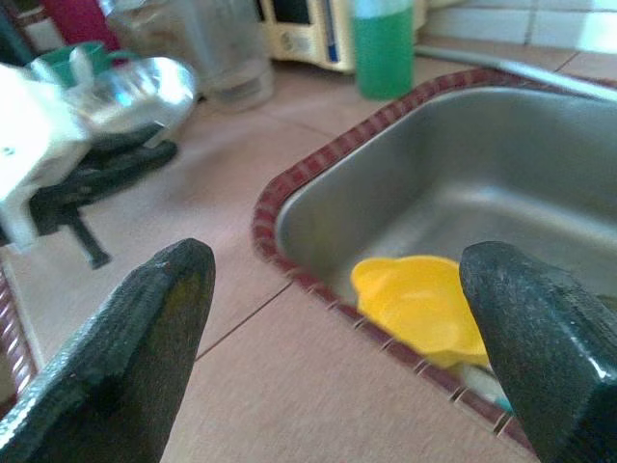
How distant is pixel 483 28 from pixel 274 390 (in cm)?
48.3

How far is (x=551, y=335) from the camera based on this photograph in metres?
0.066

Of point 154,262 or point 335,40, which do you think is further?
point 335,40

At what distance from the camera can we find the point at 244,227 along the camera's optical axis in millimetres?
294

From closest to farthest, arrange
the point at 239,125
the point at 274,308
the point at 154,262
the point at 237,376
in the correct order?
the point at 154,262
the point at 237,376
the point at 274,308
the point at 239,125

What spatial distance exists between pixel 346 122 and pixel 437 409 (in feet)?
0.952

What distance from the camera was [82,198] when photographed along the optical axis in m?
0.243

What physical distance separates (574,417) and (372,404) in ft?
0.416

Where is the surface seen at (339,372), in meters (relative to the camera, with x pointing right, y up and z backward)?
(0.016, -0.072, -0.193)

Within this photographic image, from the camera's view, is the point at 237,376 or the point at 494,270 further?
the point at 237,376

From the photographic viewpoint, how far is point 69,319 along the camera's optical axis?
10.14 inches

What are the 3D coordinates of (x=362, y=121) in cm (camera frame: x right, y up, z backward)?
(5.5, 10.6, -38.8)

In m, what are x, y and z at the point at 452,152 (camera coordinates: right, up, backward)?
(0.168, 0.087, -0.453)

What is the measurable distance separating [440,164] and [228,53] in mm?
272

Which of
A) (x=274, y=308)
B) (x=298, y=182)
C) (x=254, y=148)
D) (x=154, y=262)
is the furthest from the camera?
(x=254, y=148)

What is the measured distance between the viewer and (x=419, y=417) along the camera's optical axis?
16.9 centimetres

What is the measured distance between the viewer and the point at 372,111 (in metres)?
0.399

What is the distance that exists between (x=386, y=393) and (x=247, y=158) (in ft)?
0.849

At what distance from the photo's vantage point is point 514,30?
17.61 inches

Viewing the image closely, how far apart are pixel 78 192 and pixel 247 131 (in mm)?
211

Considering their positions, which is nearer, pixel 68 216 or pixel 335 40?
pixel 68 216

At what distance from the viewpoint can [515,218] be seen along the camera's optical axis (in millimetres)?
450

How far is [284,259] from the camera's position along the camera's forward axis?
0.265 m
